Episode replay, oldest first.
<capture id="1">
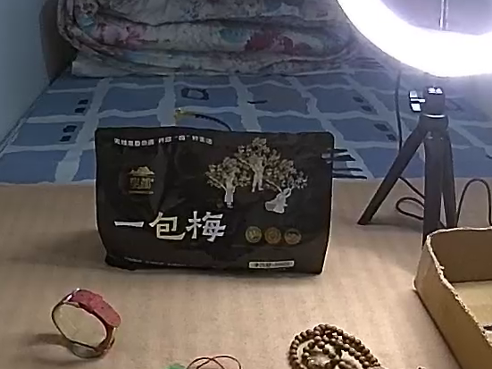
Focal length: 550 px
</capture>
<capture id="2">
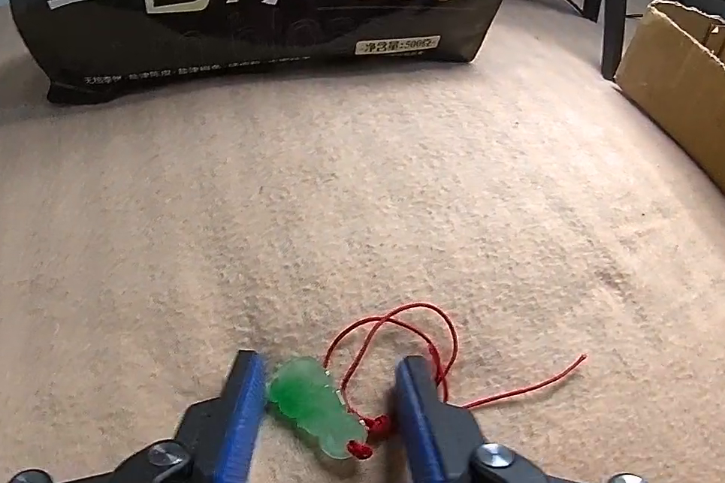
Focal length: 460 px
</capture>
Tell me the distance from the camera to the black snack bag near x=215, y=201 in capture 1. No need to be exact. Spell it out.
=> fifty-four centimetres
